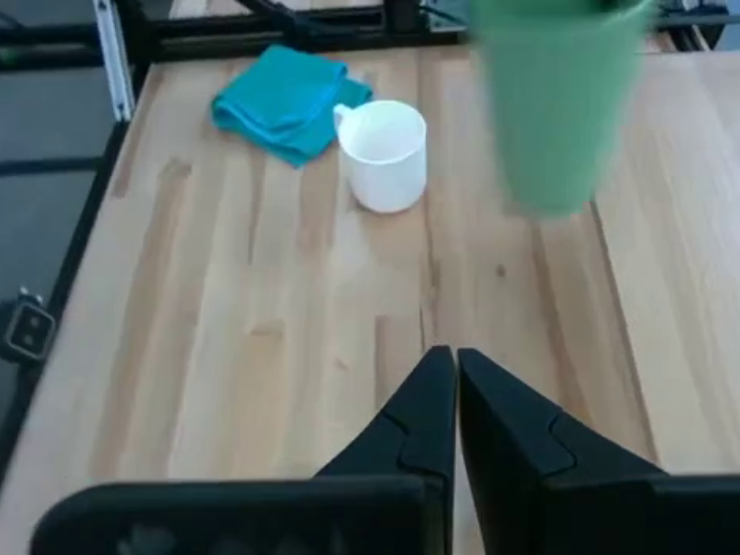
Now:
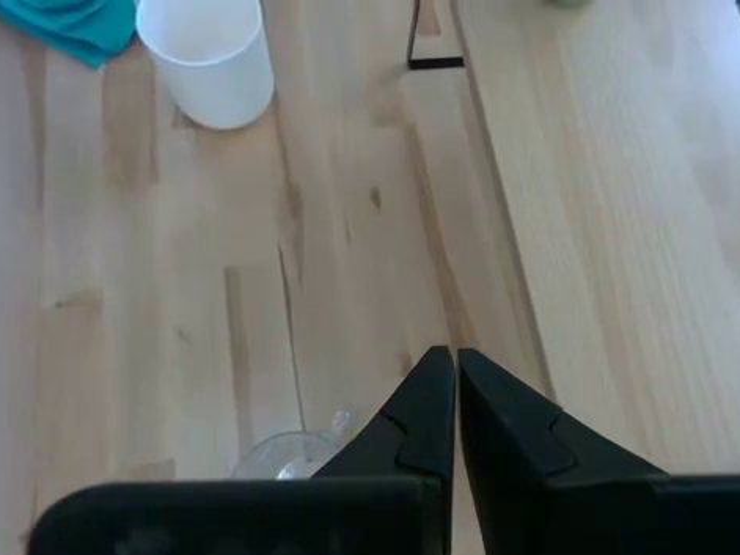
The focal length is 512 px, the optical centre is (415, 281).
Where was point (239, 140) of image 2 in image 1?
[396, 222]
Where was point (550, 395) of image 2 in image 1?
[645, 416]
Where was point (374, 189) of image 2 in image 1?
[500, 266]
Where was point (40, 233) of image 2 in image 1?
[247, 280]
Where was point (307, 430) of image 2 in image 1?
hidden
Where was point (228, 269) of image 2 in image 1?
[378, 318]
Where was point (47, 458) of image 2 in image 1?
[232, 446]
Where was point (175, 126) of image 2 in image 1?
[349, 208]
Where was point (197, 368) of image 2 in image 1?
[348, 392]
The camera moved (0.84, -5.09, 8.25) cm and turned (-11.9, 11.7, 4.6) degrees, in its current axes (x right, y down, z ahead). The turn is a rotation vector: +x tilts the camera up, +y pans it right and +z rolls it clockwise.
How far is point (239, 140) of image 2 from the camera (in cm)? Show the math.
Same point in image 1: (396, 222)
Lens distortion: small
With the camera's turn undone = (396, 222) rotated by (11.9, -11.7, -4.6) degrees = (276, 112)
Shift in x = 276 - 239 = 37 px
Pixels from centre = 276 - 415 = -139 px
Depth = (focal length · move right - pixels from centre · move ahead) / shift = (512 · 0.84 - (-139) · 8.25) / 37 = (430.08 - (-1146.75)) / 37 = 1576.83 / 37 = 42.6 cm
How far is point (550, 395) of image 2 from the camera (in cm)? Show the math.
Same point in image 1: (645, 416)
Lens distortion: small
With the camera's turn undone = (645, 416) rotated by (11.9, -11.7, -4.6) degrees = (529, 288)
Shift in y = 288 - 395 = -107 px
Pixels from centre = 288 - 281 = 7 px
Depth = (focal length · move down - pixels from centre · move ahead) / shift = (512 · (-5.09) - 7 · 8.25) / (-107) = (-2606.08 - 57.75) / (-107) = -2663.83 / (-107) = 24.9 cm
